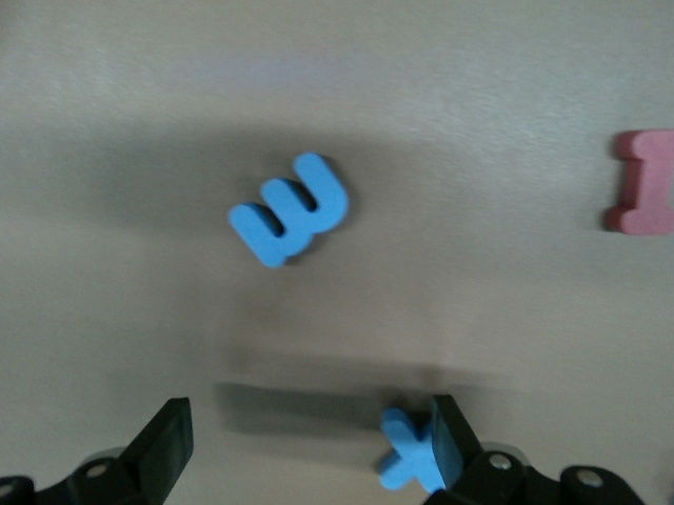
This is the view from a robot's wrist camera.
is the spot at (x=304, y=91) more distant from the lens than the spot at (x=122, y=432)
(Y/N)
N
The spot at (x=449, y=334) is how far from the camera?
Depth: 0.147 m.
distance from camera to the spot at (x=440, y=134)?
That's 0.130 m.
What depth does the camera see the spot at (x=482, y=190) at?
Depth: 0.134 m.
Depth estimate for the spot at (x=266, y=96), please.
It's roughly 0.130 m from the lens.
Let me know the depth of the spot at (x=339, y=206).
Roughly 0.131 m.
